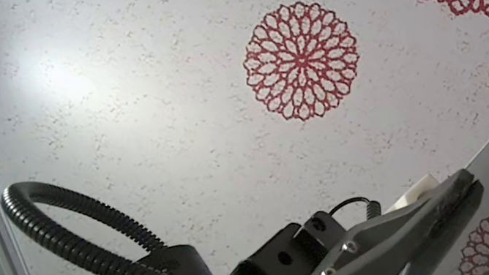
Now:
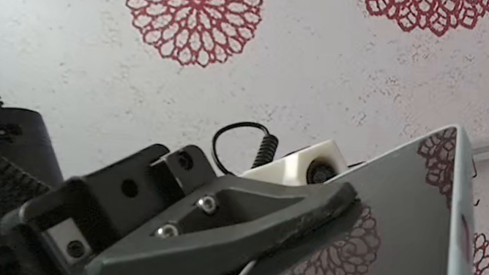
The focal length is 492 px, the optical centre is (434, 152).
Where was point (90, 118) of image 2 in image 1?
[243, 191]
